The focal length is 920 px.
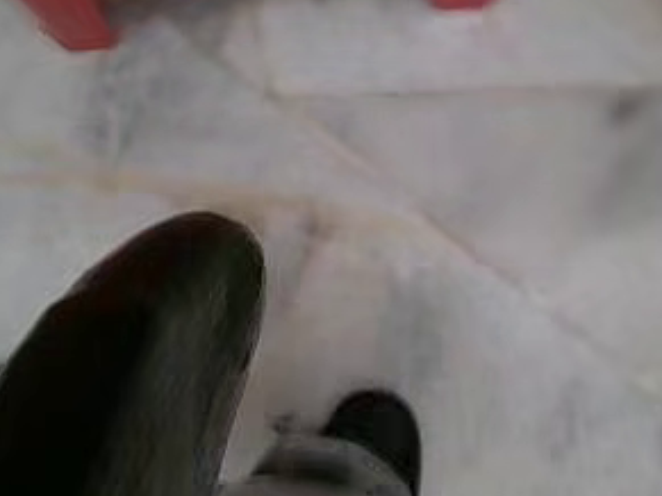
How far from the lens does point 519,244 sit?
24.73 inches

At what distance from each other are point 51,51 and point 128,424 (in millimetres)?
655

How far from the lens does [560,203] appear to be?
24.60 inches

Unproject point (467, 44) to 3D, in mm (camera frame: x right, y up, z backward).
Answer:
(96, 143, -635)

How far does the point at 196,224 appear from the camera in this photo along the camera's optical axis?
0.332ft

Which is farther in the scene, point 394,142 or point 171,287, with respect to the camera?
point 394,142

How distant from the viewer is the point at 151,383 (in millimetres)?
73

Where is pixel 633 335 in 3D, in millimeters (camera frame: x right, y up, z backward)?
(207, -60, -616)

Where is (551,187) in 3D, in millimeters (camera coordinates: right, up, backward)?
(153, 42, -626)

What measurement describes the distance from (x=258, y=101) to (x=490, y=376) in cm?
25.2

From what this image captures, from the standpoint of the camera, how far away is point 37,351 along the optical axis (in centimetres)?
7.3

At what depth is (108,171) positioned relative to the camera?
0.670 m

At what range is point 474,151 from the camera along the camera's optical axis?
634 millimetres

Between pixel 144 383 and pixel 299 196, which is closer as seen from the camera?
pixel 144 383

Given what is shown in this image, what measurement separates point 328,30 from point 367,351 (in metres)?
0.227

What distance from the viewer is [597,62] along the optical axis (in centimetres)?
62.3

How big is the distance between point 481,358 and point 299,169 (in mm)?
183

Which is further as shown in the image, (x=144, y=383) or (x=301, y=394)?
(x=301, y=394)

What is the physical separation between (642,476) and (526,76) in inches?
11.25

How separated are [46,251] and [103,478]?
63.7 cm

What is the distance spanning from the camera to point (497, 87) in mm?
633
